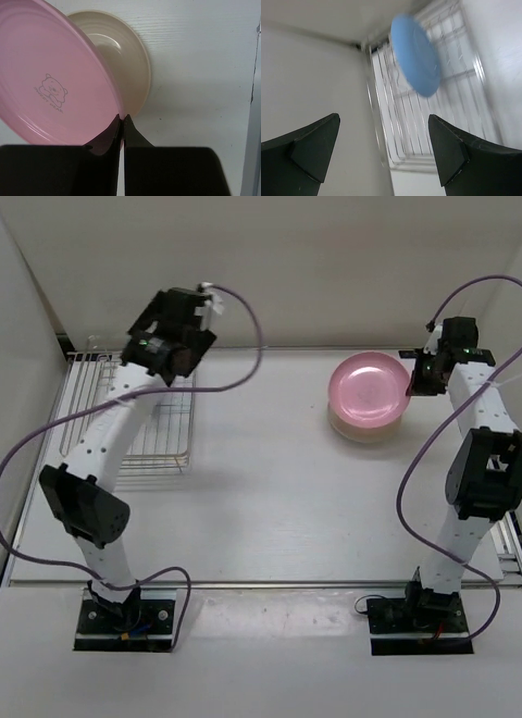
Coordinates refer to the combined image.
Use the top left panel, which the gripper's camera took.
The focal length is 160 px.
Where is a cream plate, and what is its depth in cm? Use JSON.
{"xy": [118, 53], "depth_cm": 27.1}
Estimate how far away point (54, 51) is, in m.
0.147
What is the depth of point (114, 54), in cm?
27.2
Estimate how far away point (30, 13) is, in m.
0.132
